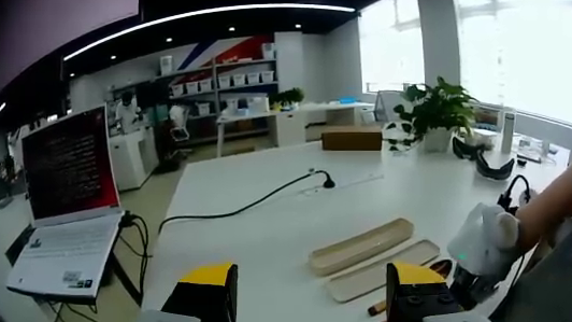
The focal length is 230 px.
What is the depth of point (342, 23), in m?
5.020
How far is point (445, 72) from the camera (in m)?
2.672
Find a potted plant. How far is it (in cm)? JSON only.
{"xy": [441, 110], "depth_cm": 96.4}
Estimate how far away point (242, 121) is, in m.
5.157
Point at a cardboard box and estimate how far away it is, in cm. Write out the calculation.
Location: (339, 137)
Endpoints: (322, 138), (382, 138)
Apparent span = 382 − 322 = 60 px
Real span ≈ 30.2 cm
Distance = focal length × real span / apparent span = 230 × 30.2 / 60 = 115.8 cm
